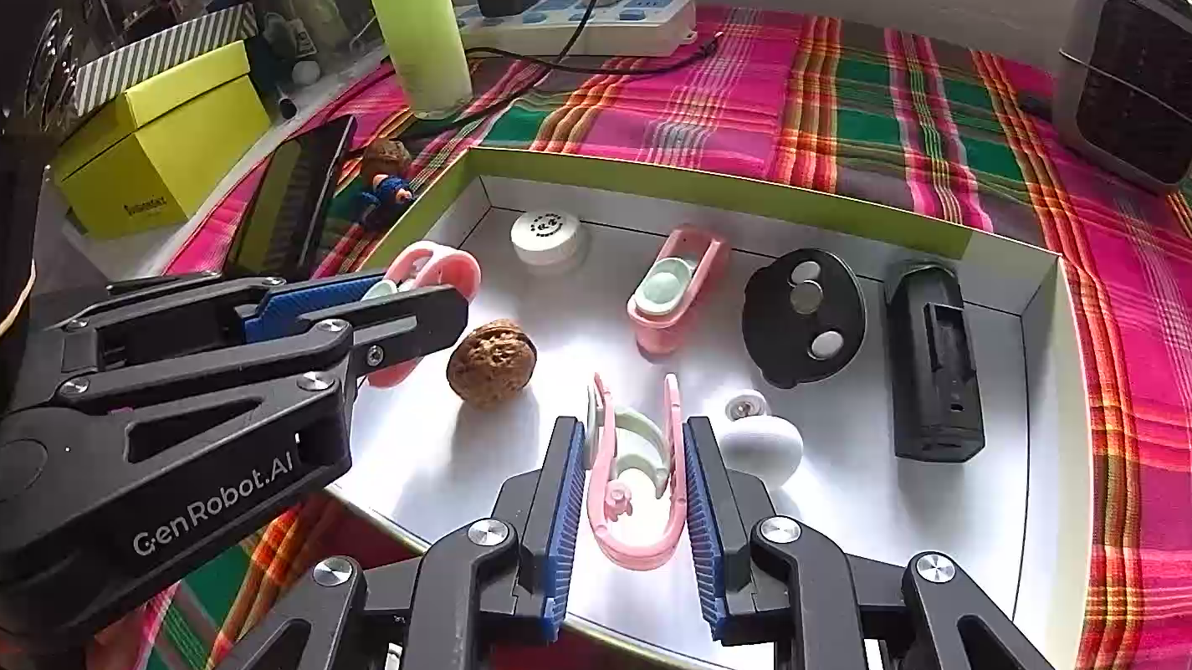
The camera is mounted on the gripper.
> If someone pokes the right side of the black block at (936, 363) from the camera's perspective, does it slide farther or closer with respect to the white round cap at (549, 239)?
closer
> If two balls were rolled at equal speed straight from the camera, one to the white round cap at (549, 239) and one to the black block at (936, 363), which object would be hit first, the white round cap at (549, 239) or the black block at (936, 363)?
the black block
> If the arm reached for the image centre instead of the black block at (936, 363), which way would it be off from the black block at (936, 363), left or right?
left
